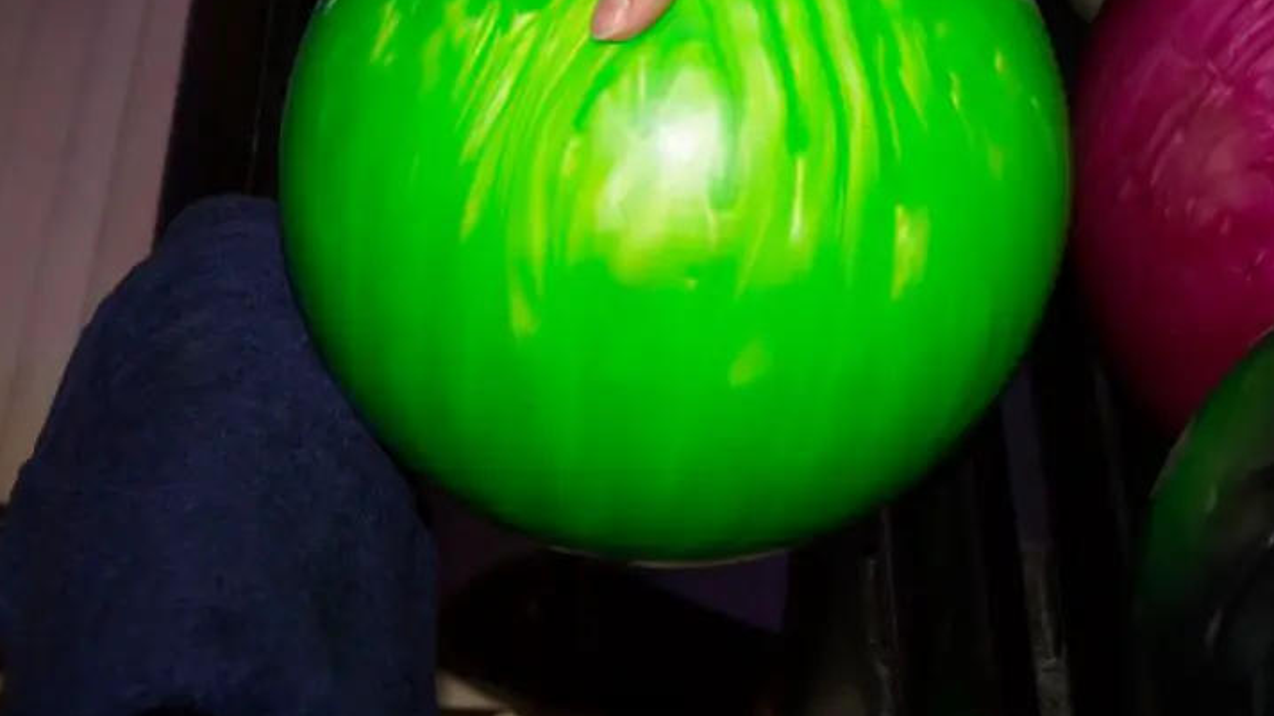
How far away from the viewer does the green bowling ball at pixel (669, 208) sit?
approx. 811 millimeters
